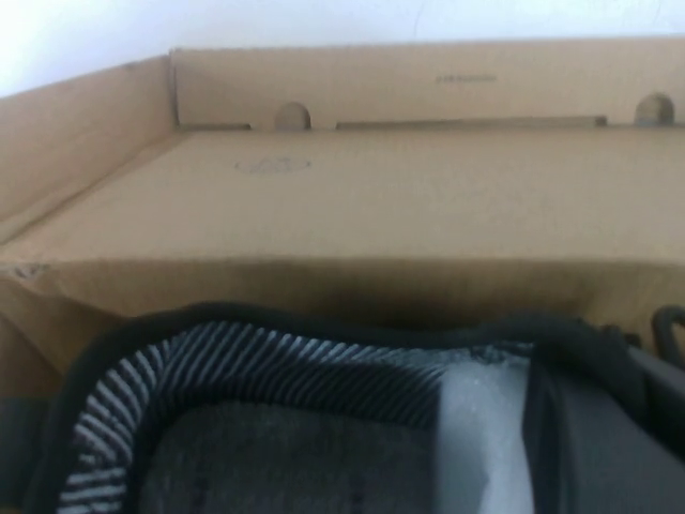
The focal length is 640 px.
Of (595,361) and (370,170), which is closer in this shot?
(595,361)

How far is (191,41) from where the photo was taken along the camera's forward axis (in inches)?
13.29

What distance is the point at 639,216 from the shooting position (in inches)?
7.24

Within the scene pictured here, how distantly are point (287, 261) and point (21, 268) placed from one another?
70 millimetres

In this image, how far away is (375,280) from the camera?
0.17 m

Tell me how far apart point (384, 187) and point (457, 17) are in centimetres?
14.0

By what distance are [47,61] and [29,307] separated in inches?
9.24

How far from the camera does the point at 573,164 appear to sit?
0.784 feet

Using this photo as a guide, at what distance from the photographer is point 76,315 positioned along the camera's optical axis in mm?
186

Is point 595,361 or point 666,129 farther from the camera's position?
point 666,129

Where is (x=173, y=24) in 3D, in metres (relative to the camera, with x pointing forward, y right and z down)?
(0.334, -0.082, -0.124)

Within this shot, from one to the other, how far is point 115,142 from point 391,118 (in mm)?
131

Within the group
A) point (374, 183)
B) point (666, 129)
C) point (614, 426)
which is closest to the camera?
point (614, 426)

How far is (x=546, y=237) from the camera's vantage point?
0.563ft

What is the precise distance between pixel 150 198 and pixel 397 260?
0.09 meters

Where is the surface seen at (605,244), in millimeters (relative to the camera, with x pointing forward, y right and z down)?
(166, 70, -5)

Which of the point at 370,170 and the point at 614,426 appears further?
the point at 370,170

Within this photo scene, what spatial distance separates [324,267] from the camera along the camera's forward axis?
0.17 meters

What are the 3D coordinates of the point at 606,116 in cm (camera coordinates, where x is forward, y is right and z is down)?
(31.5, 13.3, -7.2)

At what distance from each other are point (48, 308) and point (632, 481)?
167 millimetres

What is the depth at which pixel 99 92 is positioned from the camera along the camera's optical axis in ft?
0.85

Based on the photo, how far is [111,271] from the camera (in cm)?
17.1

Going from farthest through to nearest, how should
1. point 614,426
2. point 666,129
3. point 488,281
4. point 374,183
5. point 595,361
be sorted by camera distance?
point 666,129 → point 374,183 → point 488,281 → point 595,361 → point 614,426
